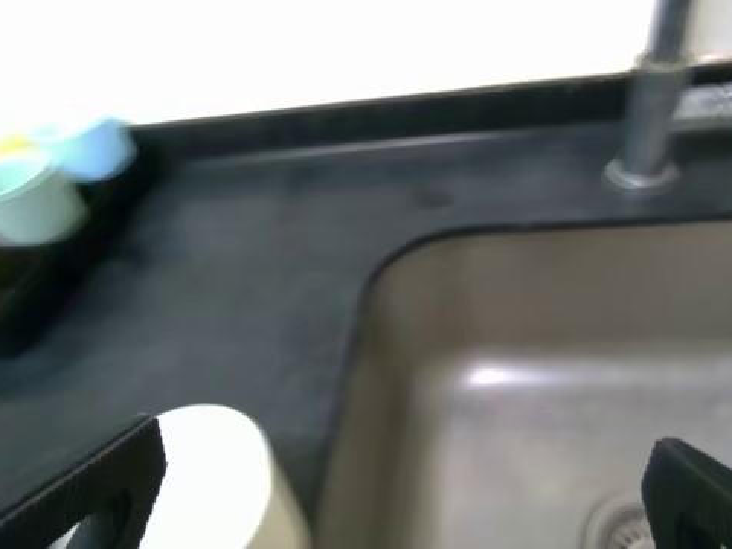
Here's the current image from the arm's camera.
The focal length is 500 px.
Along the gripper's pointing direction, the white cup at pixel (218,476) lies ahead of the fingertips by 6.1 cm.
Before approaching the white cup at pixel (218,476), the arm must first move 7.4 cm left and 8.7 cm down.
